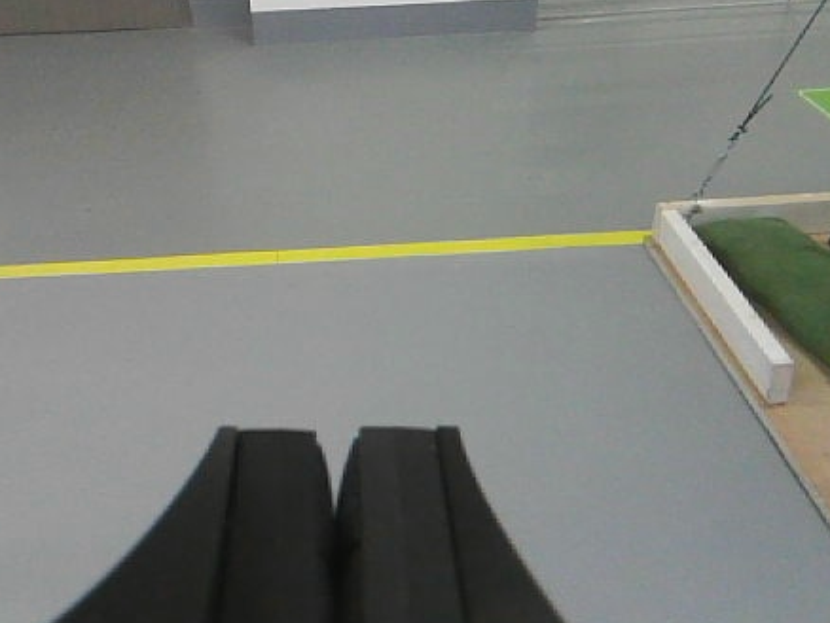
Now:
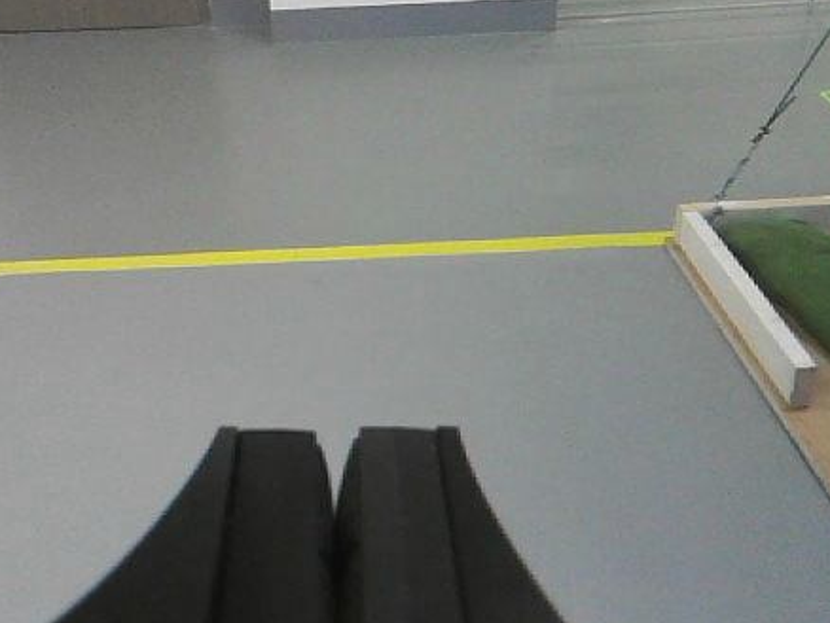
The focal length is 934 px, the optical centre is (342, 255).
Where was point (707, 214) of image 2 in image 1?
[685, 213]
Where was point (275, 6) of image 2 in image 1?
[256, 8]
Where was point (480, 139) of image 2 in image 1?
[462, 139]
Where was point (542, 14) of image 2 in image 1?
[523, 14]
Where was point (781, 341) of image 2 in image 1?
[759, 338]
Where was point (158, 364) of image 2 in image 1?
[140, 367]
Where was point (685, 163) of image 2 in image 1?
[664, 162]
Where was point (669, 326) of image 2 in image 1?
[649, 324]
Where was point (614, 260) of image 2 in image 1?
[595, 259]
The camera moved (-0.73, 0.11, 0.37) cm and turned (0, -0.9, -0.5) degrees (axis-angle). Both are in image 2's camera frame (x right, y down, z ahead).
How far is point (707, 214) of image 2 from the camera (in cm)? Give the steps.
In image 1: (685, 213)
Lens distortion: small
With the camera's turn undone = (685, 213) rotated by (0, 0.9, 0.5) degrees = (702, 216)
Shift in x = 702 − 707 = -5 px, too small to triangulate
Estimated depth ≈ 181.3 cm
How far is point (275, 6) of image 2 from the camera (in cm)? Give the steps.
In image 1: (256, 8)
Lens distortion: small
With the camera's turn undone = (256, 8) rotated by (0, 0.9, 0.5) degrees = (273, 8)
Shift in x = 273 − 275 = -2 px, too small to triangulate
Estimated depth ≈ 310.0 cm
